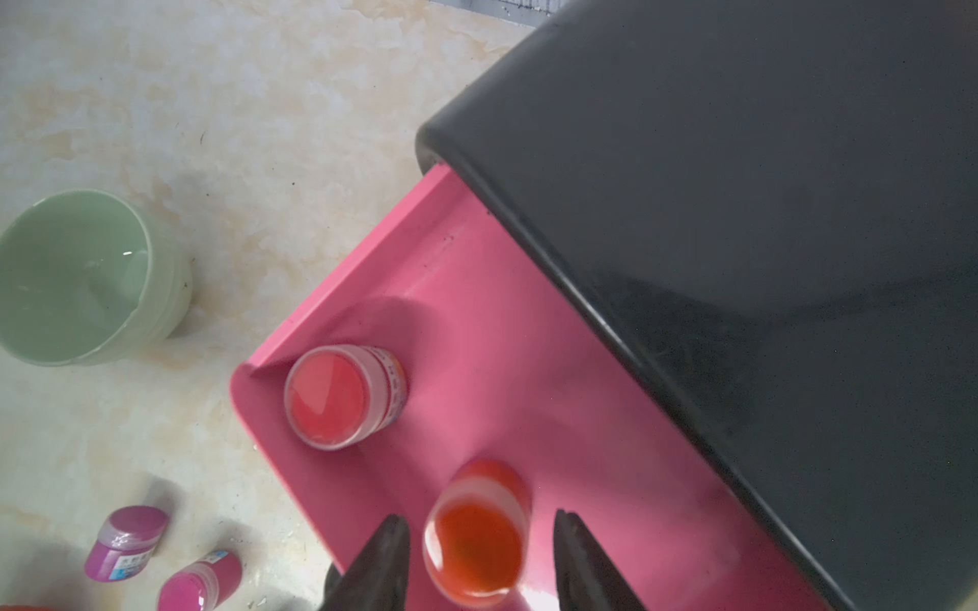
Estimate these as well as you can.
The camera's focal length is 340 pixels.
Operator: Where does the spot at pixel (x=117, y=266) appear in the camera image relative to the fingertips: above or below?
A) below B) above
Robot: B)
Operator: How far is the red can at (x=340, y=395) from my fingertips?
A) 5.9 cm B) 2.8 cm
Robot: A)
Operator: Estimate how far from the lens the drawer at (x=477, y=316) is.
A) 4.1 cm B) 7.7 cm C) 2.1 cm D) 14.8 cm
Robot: D)
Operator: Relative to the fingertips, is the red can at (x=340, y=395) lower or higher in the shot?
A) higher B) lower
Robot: A)
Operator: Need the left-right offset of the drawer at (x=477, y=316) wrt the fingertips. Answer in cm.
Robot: Left: 0.3 cm
